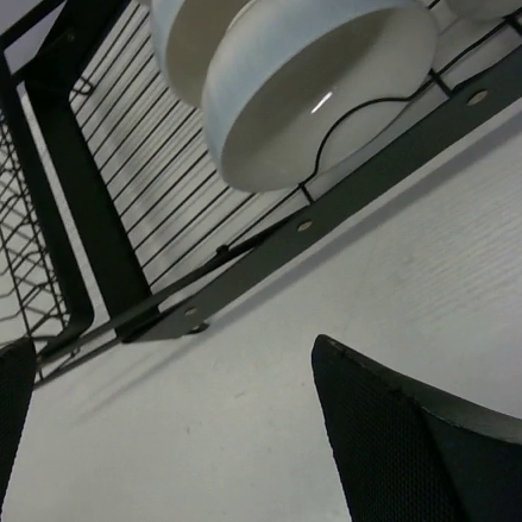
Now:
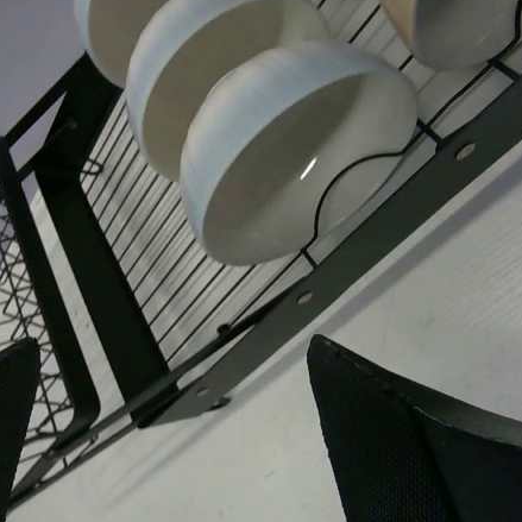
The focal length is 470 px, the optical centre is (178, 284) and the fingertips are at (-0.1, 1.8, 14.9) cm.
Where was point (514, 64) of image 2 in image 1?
out of view
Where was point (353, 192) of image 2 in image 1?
[356, 133]
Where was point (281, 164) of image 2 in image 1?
[295, 96]
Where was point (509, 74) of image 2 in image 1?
out of view
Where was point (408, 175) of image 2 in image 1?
[413, 121]
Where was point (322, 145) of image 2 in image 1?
[338, 81]
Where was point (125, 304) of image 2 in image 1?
[111, 226]
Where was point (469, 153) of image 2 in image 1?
[480, 100]
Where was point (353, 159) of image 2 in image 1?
[363, 100]
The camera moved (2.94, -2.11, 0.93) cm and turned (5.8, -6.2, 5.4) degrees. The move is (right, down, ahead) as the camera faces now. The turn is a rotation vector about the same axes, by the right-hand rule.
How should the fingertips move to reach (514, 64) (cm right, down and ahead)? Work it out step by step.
In image 1: out of view, so can't triangulate
Depth ≈ 21.2 cm
Right of the camera ≈ 15.4 cm
Down from the camera ≈ -10.1 cm
Offset = (right, down, depth) − fingertips = (15.4, -10.1, 21.2) − (-0.1, 1.8, 14.9) = (15.5, -11.9, 6.3) cm
Between the fingers? no
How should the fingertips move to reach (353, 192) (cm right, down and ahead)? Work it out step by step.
In image 1: (356, 133)
Lens distortion: small
Without the rotation = (356, 133) rotated by (-5.8, 6.2, -5.4) degrees = (397, 160)
Disparity in x = 397 − 353 = 44 px
Pixels from centre = 397 − 178 = 219 px
Depth = (focal length × move right − pixels from centre × move ahead) / disparity = (470 × 2.94 − 219 × 0.93) / 44 = (1381.8 − 203.67) / 44 = 1178.13 / 44 = 26.8 cm
Right of the camera = (x − centre x) × depth / focal length = (353 − 178) × 26.8 / 470 = 10.0 cm
Down from the camera = (y − centre y) × depth / focal length = (192 − 284) × 26.8 / 470 = -5.2 cm
Offset = (right, down, depth) − fingertips = (10.0, -5.2, 26.8) − (-0.1, 1.8, 14.9) = (10.1, -7.0, 11.9) cm
Between the fingers? no
